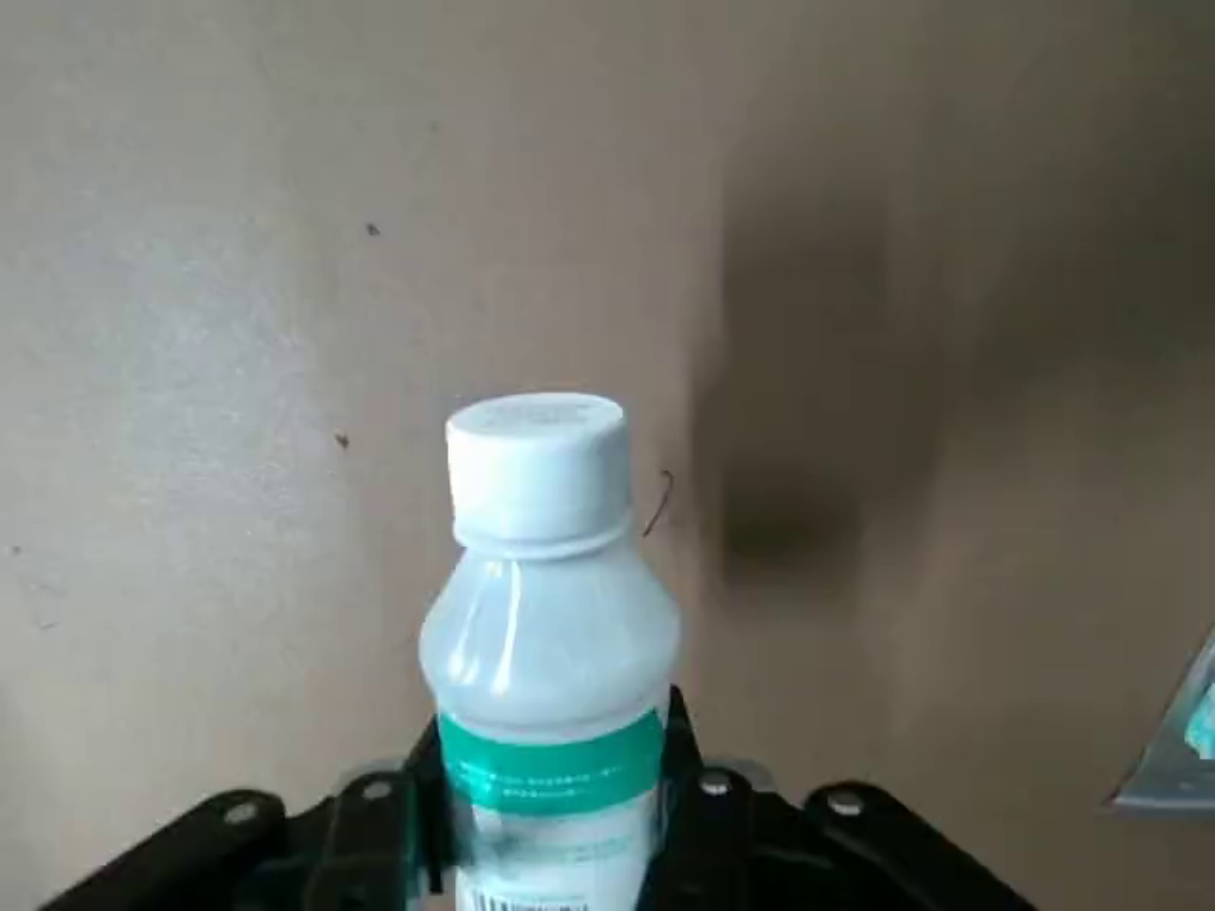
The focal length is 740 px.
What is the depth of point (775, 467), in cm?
18.5
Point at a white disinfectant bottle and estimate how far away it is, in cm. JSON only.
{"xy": [551, 634], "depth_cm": 10.7}
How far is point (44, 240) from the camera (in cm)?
17.6
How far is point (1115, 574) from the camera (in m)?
0.188
